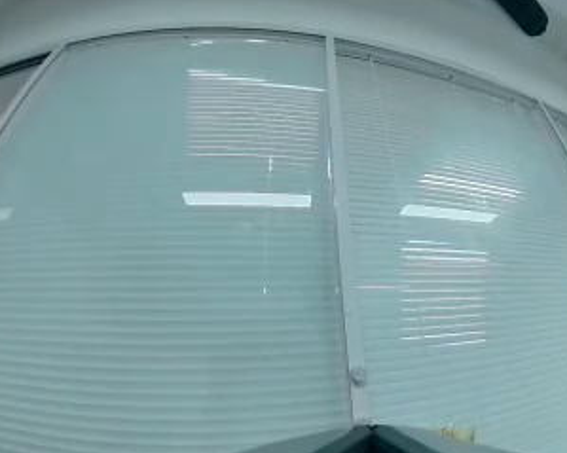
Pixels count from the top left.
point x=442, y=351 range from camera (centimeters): 50
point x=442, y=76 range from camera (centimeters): 112
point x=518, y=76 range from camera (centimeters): 125
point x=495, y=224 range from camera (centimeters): 69
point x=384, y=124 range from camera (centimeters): 88
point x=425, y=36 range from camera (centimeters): 128
